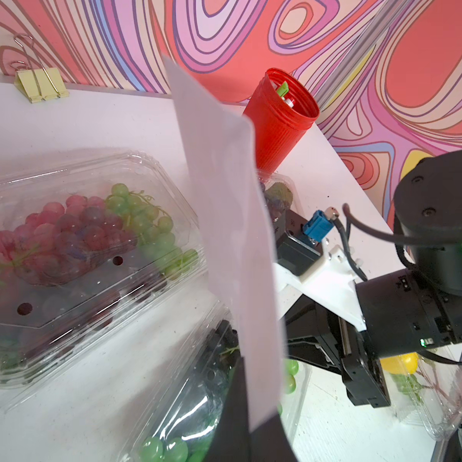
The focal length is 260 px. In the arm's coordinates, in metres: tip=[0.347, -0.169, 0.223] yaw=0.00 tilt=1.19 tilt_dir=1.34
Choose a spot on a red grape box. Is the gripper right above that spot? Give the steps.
Red grape box: at (52, 260)
Spot straight below the gripper: (131, 414)
Gap right in the picture ≈ -0.101 m
Gap up in the picture ≈ 0.096 m
Picture right, in the arm's axes = (cos(yaw), sin(yaw)) = (cos(0.00), sin(0.00)) = (1.000, 0.000)
Picture up, in the arm's axes = (-sin(yaw), cos(yaw)) = (0.000, 1.000)
Move = gap right · picture right + gap up · picture up = -0.101 · (1.000, 0.000) + 0.096 · (0.000, 1.000) = (-0.101, 0.096) m
Goal = tip + move = (0.347, -0.169) + (-0.101, 0.096) = (0.246, -0.073) m
Distance to move = √((-0.101)² + 0.096²) = 0.139 m
Lined up (within 0.02 m)? 0.139 ≥ 0.02, so no
